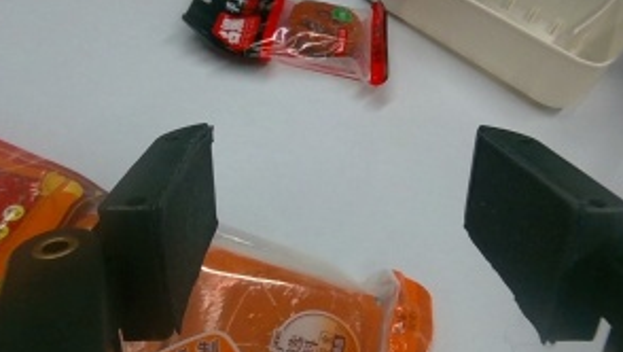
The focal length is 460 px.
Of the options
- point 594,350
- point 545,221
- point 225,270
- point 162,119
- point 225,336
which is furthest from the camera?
point 162,119

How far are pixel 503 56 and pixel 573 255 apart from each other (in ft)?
1.06

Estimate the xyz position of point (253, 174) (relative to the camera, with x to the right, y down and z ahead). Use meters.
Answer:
(-0.034, -0.001, 0.270)

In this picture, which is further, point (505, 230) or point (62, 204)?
point (62, 204)

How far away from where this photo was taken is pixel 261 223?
0.818ft

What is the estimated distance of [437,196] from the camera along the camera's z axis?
288 mm

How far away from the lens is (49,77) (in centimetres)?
28.9

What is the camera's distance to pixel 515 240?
90mm

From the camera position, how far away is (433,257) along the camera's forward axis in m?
0.26

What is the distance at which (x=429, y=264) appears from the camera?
0.835ft

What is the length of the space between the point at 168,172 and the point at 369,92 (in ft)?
0.90

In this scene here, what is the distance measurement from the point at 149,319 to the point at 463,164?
0.27 meters

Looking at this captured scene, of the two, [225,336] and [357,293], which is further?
[357,293]

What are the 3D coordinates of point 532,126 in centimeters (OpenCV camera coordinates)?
(17.2, -3.9, 35.5)

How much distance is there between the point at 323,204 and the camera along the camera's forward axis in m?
0.27

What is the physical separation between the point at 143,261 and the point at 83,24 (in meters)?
0.31

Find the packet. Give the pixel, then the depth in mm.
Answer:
(289,346), 187 mm

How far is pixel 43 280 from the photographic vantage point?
0.215 feet
